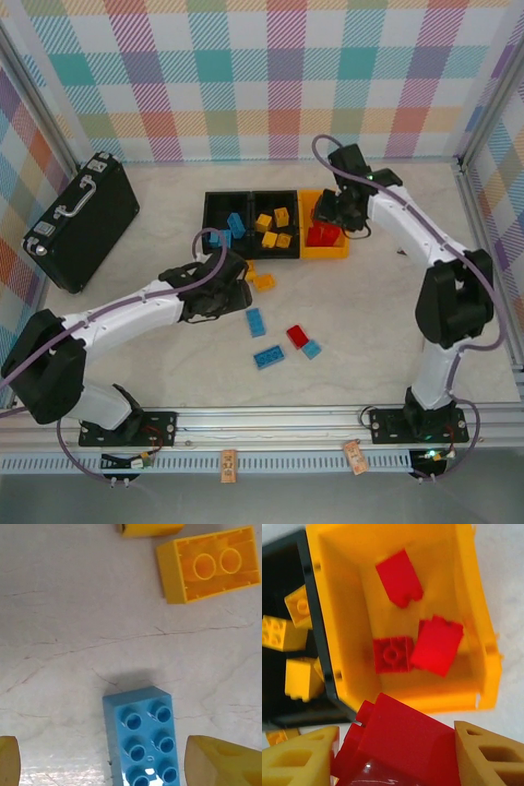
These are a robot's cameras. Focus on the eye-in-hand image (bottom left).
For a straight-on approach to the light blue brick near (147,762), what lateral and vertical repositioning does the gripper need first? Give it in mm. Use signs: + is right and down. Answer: 24, 58
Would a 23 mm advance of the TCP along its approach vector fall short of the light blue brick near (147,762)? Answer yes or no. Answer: yes
